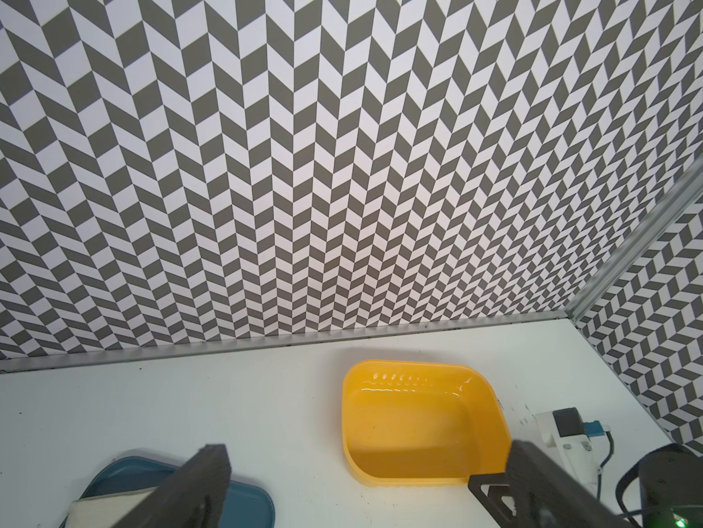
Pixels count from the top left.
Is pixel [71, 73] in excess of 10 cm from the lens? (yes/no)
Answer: Yes.
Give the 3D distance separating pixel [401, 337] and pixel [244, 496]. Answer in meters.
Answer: 0.361 m.
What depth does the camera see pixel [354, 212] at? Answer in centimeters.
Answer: 41.6 cm.
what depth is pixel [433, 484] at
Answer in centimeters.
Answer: 38.0 cm.
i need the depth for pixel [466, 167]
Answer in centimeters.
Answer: 41.8 cm.
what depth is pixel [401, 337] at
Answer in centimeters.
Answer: 59.5 cm.
